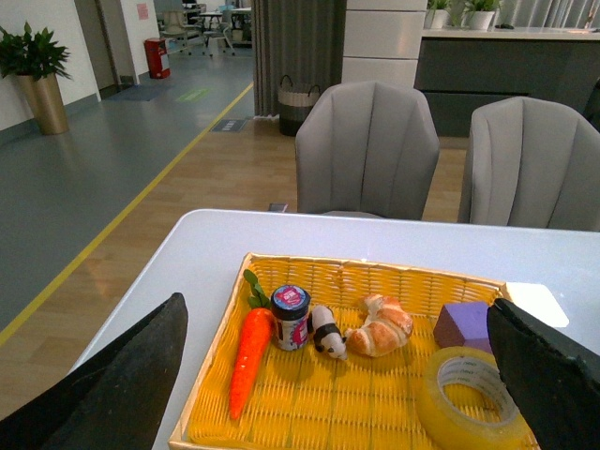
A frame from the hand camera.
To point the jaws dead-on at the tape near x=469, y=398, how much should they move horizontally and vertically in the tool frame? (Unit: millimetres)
Right: 193 millimetres / down: 324 millimetres.
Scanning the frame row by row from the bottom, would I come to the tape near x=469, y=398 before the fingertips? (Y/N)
Y.
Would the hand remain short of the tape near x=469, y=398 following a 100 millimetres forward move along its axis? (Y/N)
Y.
